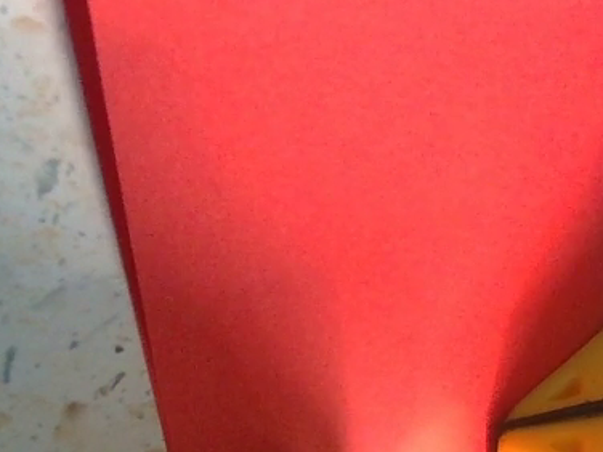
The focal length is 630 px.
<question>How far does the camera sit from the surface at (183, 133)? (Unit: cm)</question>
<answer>Around 6.8 centimeters.</answer>
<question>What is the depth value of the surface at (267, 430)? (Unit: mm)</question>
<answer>Maybe 82 millimeters.</answer>
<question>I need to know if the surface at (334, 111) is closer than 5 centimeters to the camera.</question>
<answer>no</answer>
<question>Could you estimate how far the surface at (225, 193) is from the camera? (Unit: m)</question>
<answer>It's 0.072 meters away.</answer>
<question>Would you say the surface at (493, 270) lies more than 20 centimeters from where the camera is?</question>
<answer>no</answer>
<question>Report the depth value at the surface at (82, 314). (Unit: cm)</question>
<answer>Roughly 6.5 centimeters from the viewpoint.</answer>
